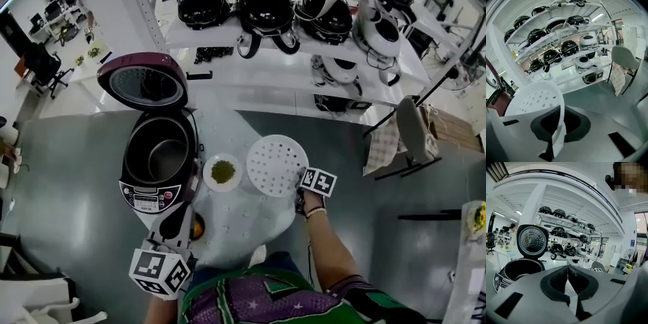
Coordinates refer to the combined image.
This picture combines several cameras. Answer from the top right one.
estimated 3D distance, the surface at x=551, y=73 to the surface at x=577, y=72 = 97 centimeters
estimated 3D distance, the surface at x=542, y=65 to the surface at x=542, y=42 = 47 centimeters
estimated 3D distance, the surface at x=603, y=54 to the surface at x=586, y=76 = 67 centimeters
lens-to-surface at x=603, y=54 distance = 66 centimeters
the surface at x=542, y=42 depth estimate = 70 centimeters
the surface at x=542, y=65 camera distance = 97 centimeters
